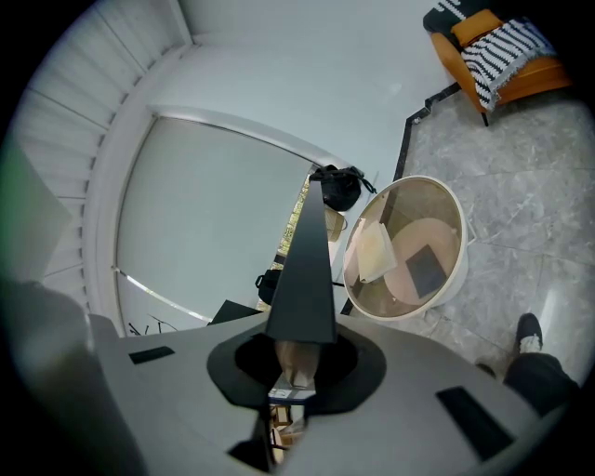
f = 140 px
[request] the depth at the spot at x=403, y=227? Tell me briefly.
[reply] 71.6 centimeters from the camera.
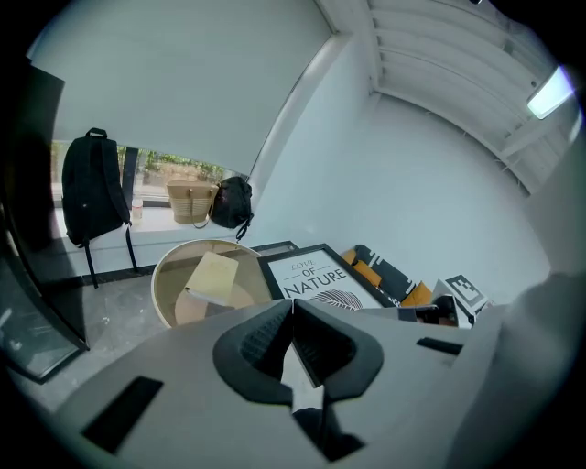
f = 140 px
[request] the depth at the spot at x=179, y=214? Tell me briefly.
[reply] 77.0 centimeters from the camera.
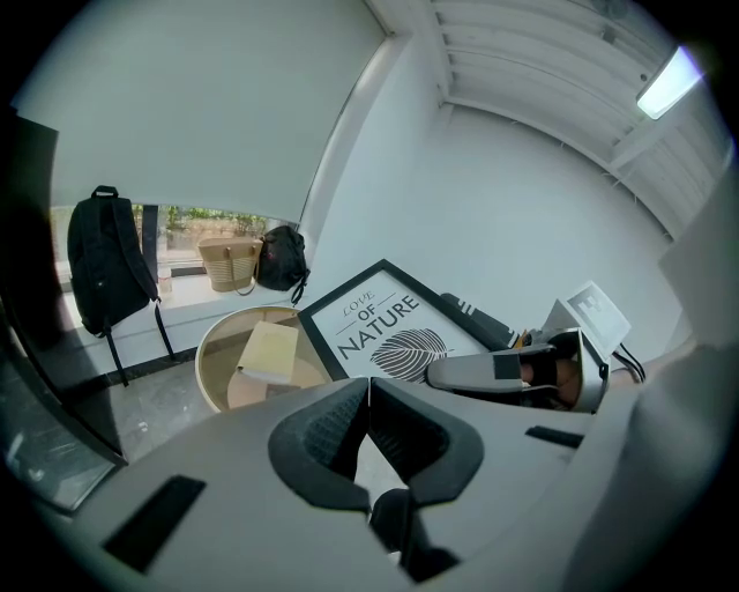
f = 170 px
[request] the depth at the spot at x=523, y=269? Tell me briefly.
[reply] 144.4 centimeters from the camera.
